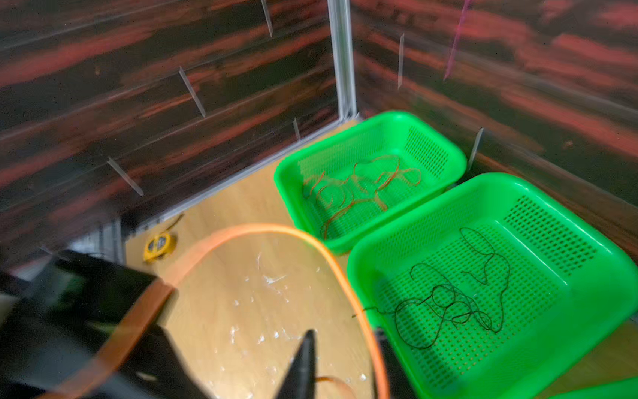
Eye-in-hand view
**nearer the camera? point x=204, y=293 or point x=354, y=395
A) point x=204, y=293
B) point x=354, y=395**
B

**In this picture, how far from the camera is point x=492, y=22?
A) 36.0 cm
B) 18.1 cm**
A

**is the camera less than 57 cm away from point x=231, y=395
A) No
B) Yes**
B

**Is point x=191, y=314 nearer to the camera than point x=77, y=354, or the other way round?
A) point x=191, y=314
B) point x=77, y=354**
B

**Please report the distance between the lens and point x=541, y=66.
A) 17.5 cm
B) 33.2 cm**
B

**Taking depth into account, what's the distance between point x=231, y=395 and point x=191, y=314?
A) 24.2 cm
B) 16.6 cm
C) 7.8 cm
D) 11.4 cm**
B

